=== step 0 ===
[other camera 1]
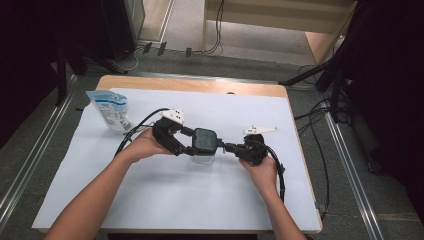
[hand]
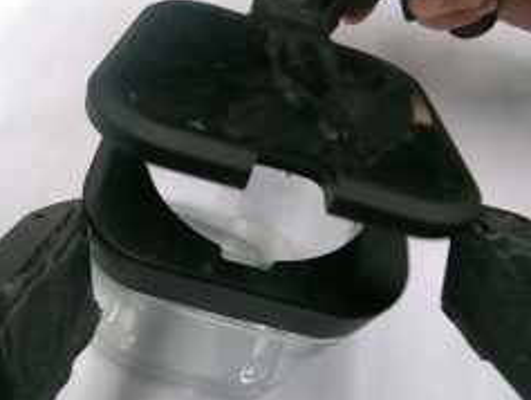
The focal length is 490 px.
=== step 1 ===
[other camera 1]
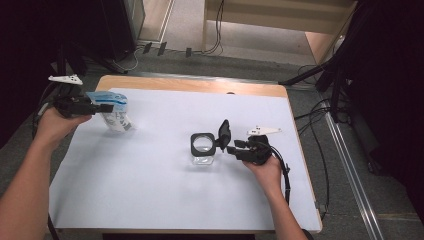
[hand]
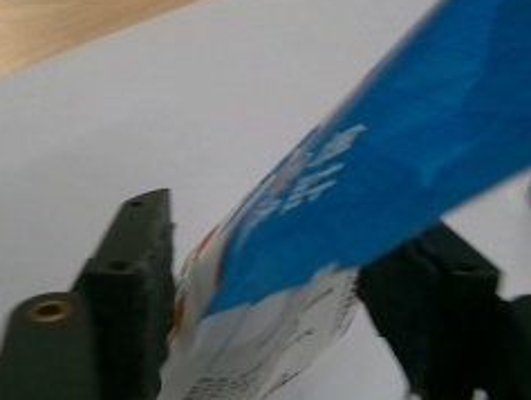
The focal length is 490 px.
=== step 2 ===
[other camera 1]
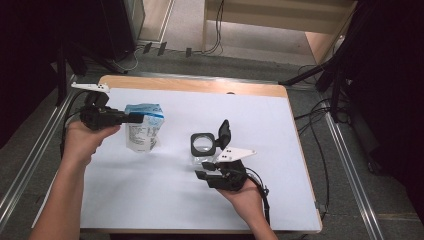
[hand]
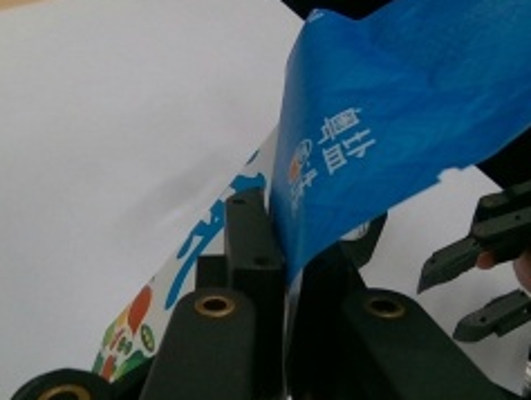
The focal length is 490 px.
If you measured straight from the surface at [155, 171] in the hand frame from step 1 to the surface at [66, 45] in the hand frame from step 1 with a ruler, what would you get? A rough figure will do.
Just about 132 mm.
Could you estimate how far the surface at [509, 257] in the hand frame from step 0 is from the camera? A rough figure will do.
The camera is 83 mm from the surface at [509, 257] in the hand frame from step 0.
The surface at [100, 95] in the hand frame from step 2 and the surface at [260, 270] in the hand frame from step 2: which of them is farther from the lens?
It's the surface at [100, 95] in the hand frame from step 2.
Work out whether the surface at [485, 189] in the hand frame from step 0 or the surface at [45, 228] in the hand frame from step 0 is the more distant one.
the surface at [485, 189] in the hand frame from step 0
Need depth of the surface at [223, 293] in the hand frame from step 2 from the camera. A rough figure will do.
It's 76 mm away.
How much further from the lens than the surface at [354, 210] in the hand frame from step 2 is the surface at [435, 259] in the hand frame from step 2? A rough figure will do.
225 mm, approximately.
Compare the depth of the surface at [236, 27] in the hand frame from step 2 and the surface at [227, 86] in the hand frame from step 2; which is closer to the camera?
The surface at [227, 86] in the hand frame from step 2.
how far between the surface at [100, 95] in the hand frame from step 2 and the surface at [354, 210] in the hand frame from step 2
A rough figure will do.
They're about 331 mm apart.
